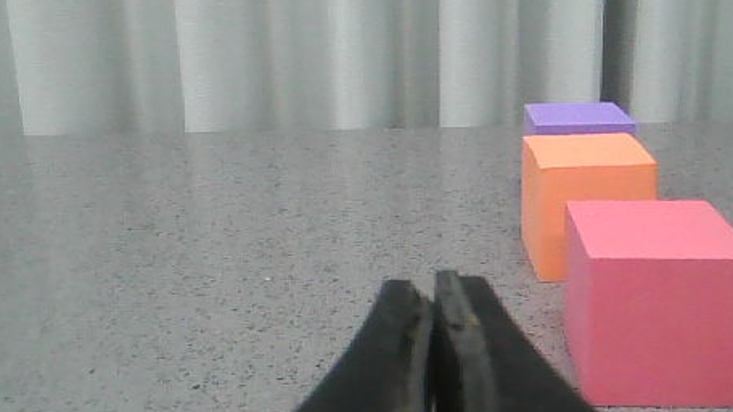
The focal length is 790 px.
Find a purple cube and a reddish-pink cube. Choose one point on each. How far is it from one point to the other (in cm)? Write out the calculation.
Purple cube: at (595, 115), depth: about 49.7 cm
Reddish-pink cube: at (663, 274), depth: about 28.4 cm
Gap in the image plane: about 7.0 cm
Depth gap = 49.7 - 28.4 = 21.3 cm
Total distance = sqrt(gap in the image plane^2 + depth gap^2) = sqrt(7.0^2 + 21.3^2) = 22.4 cm
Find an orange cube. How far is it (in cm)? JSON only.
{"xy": [592, 166], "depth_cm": 38.9}
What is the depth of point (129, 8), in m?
0.735
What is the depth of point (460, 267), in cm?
42.3
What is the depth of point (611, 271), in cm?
28.5
